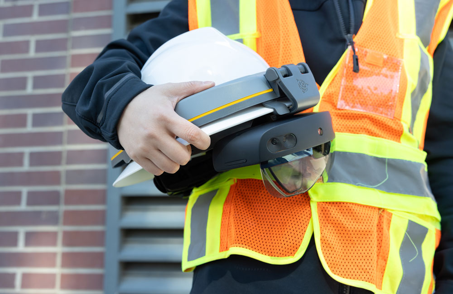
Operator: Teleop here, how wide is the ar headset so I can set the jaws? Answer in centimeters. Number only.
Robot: 16.3
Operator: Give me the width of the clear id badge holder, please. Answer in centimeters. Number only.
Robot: 8.7
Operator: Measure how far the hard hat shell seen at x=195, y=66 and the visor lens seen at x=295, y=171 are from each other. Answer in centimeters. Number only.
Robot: 20.8
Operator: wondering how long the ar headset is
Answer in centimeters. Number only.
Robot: 29.5
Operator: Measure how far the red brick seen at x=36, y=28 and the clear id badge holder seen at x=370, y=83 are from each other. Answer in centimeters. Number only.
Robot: 111.2
